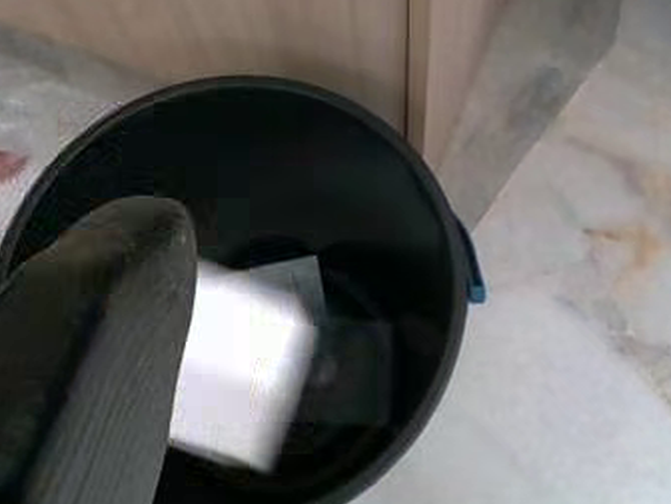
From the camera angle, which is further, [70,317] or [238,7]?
[238,7]

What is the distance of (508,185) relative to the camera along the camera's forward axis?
802 mm

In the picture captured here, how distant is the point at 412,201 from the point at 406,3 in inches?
5.19

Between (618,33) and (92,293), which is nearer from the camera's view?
(92,293)

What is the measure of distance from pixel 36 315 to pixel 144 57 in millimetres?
771

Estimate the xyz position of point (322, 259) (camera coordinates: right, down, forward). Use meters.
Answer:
(-0.013, 0.006, 0.799)

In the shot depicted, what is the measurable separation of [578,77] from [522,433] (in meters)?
0.363

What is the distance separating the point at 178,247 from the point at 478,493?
679 millimetres

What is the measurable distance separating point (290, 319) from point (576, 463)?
0.288 m

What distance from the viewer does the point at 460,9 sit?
1.902 ft

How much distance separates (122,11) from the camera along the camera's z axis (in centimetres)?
71.0

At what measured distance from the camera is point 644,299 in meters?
0.756

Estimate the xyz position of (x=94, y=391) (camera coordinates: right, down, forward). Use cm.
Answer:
(-1.9, 1.1, 6.7)

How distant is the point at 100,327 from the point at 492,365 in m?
0.709

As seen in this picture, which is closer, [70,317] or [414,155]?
[70,317]

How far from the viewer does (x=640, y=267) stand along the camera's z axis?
76.5 centimetres

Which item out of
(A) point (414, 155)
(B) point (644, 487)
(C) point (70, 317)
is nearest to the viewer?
(C) point (70, 317)

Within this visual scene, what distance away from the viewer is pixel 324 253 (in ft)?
2.597

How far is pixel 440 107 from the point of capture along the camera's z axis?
674 millimetres

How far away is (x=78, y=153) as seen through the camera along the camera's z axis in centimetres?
52.9

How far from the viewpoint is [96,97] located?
85.7 cm

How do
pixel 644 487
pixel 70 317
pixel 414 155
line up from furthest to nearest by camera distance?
pixel 644 487 → pixel 414 155 → pixel 70 317

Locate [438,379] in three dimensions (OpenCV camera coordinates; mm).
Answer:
(58, 72, 468)
